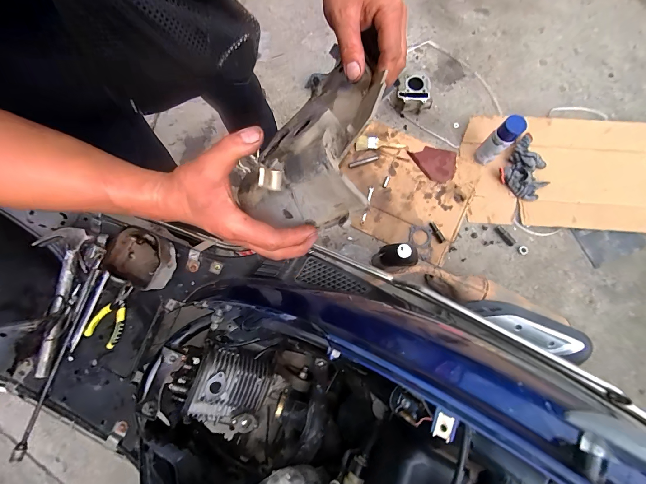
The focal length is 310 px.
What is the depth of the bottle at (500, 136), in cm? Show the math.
Opposite edges: (523, 116), (478, 163)
Actual span parallel to the image plane ≈ 21.1 cm
Span in pixels = √((523 − 478)² + (163 − 116)²) = 65 px
Depth = focal length × actual span ÷ span in pixels = 310 × 21.1 ÷ 65 = 100.6 cm
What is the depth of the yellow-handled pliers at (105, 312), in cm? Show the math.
Opposite edges: (132, 286), (84, 337)
Actual span parallel to the image plane ≈ 15.1 cm
Span in pixels = √((132 − 84)² + (337 − 286)²) = 70 px
Depth = focal length × actual span ÷ span in pixels = 310 × 15.1 ÷ 70 = 66.9 cm
